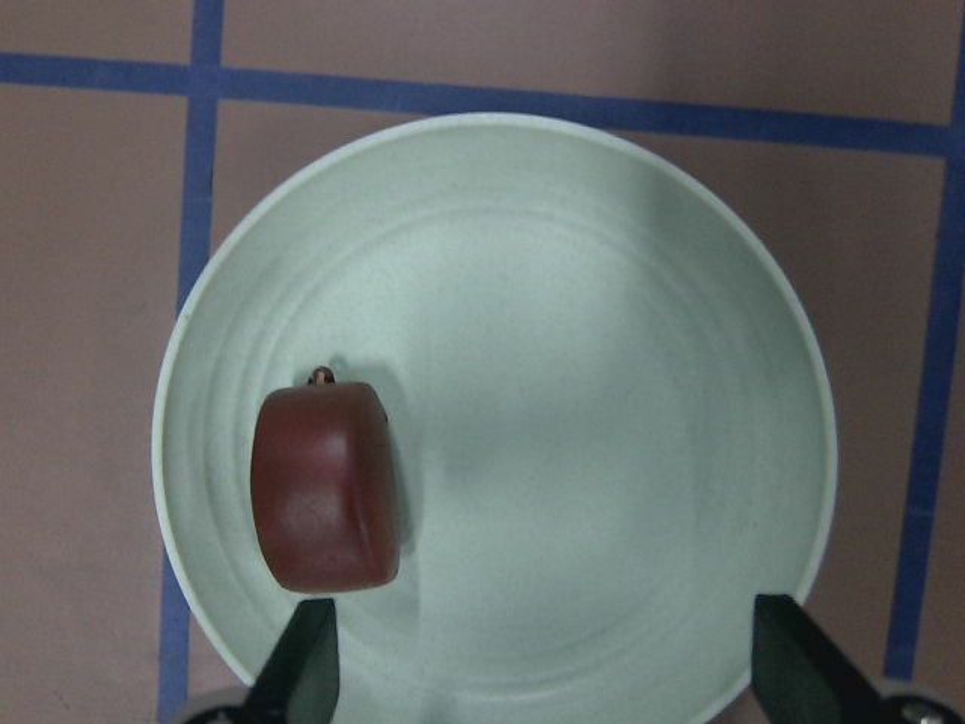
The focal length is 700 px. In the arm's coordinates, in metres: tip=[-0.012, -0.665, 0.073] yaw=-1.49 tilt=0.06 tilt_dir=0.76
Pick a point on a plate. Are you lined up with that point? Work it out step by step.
Plate: at (584, 347)
Spot straight below the gripper: (532, 530)
Error right in the picture ~ 0.017 m
Error up in the picture ~ 0.060 m
Picture right, in the arm's axes = (cos(yaw), sin(yaw)) = (cos(-1.49), sin(-1.49)) = (0.081, -0.997)
Picture up, in the arm's axes = (-sin(yaw), cos(yaw)) = (0.997, 0.081)
Move = error right * picture right + error up * picture up = 0.017 * (0.081, -0.997) + 0.060 * (0.997, 0.081) = (0.061, -0.012) m
New position = tip + move = (-0.012, -0.665) + (0.061, -0.012) = (0.049, -0.677) m
Distance to move = sqrt(0.061**2 + (-0.012)**2) = 0.062 m
Lined up (within 0.02 m)? 0.062 >= 0.02, so no
